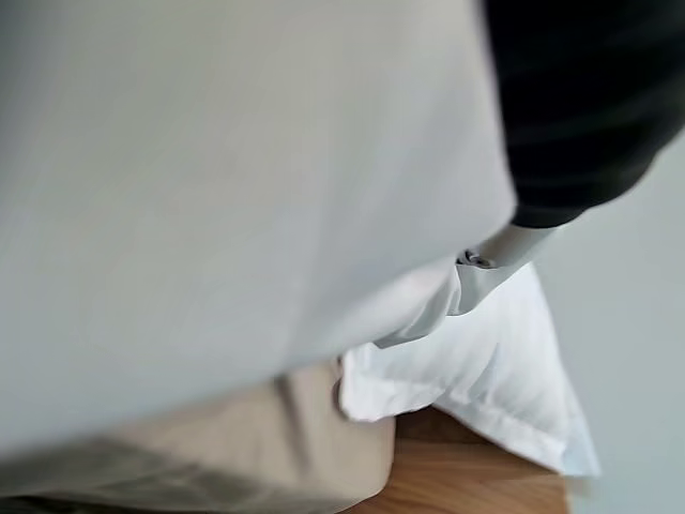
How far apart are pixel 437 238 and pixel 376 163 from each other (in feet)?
0.09

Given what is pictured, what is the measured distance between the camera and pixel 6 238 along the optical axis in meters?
0.07

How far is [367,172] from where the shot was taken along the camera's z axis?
8.7 cm

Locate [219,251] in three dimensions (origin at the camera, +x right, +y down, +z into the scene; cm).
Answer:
(-3.4, -0.7, 8.8)

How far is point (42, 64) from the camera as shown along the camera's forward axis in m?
0.07

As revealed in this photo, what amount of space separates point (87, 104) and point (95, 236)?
29 mm

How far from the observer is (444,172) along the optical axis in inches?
3.18

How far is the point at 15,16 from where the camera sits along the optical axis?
0.209 ft

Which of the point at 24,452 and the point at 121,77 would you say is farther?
the point at 24,452

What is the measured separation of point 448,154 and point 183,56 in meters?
0.07

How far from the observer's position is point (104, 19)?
69 mm

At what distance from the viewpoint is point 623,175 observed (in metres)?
0.09

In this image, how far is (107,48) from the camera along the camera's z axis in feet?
0.23

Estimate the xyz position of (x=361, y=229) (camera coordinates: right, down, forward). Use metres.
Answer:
(0.003, -0.011, 0.079)

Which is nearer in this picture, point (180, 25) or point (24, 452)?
point (180, 25)

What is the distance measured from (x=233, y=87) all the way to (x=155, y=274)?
5.3 centimetres

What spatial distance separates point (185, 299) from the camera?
87 millimetres

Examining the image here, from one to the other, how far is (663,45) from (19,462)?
0.784ft

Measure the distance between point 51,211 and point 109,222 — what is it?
0.038 feet

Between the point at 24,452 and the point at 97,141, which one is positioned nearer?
the point at 97,141

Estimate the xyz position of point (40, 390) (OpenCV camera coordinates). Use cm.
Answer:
(-7.4, 2.7, 8.0)
